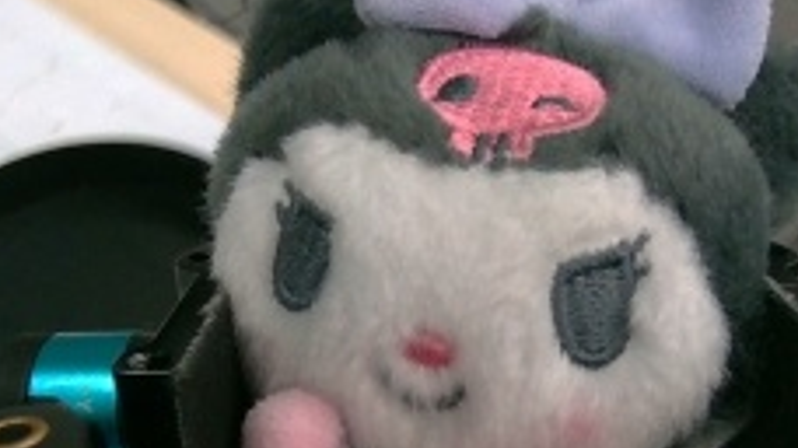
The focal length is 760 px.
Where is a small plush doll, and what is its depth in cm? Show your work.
Position in the image: (526, 148)
Edge pixels: (223, 304), (752, 357)
Size in the image = √((752 - 223)² + (357 - 304)²) = 532 px
Actual size ≈ 6.5 cm
Distance = focal length · actual size / size in the image = 760 · 6.5 / 532 = 9.3 cm
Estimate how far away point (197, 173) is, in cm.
35.6
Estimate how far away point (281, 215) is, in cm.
8.8
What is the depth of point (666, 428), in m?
0.088
